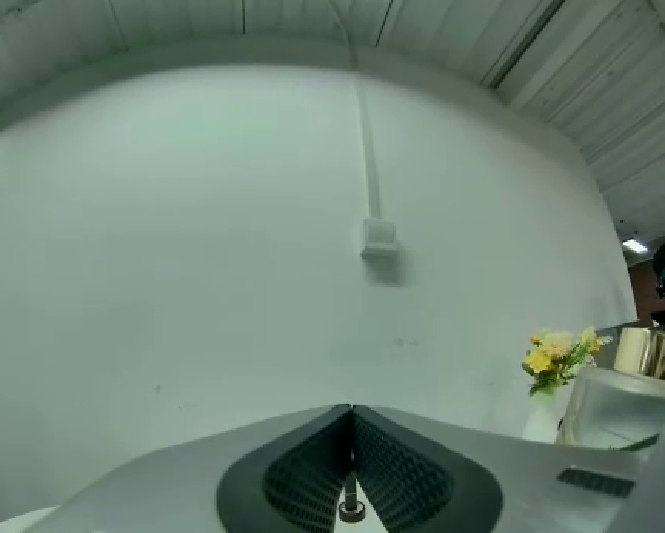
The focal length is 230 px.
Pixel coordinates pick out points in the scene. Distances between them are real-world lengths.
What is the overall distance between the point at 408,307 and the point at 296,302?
0.912 ft

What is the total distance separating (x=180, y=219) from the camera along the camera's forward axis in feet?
1.807

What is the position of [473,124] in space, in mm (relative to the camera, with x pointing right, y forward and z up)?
(647, 914, 696)

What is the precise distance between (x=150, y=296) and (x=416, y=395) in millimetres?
679

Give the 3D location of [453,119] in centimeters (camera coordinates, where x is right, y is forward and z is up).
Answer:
(52.4, 88.8, 67.7)

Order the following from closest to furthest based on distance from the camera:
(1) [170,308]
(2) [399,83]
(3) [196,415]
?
(3) [196,415] < (1) [170,308] < (2) [399,83]

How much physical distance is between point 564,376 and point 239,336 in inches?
26.09

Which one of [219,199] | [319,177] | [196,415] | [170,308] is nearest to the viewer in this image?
[196,415]

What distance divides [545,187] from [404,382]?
1.202 metres

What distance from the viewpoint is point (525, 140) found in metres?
0.998

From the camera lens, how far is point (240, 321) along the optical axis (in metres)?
0.492

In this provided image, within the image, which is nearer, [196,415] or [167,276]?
[196,415]

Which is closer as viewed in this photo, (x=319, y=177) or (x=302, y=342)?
(x=302, y=342)

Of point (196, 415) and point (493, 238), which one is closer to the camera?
point (196, 415)

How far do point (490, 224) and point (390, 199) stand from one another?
0.383m

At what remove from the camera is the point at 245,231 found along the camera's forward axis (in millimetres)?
563

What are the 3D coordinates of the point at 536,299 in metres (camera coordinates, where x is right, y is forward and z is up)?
(0.717, 0.640, -0.101)

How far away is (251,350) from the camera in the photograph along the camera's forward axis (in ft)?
1.554

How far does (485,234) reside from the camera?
26.92 inches

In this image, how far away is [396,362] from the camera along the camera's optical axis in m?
0.506

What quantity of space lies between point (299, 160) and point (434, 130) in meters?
0.581

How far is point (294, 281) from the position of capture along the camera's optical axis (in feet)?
1.769

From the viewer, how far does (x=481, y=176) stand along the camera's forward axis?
0.783 m
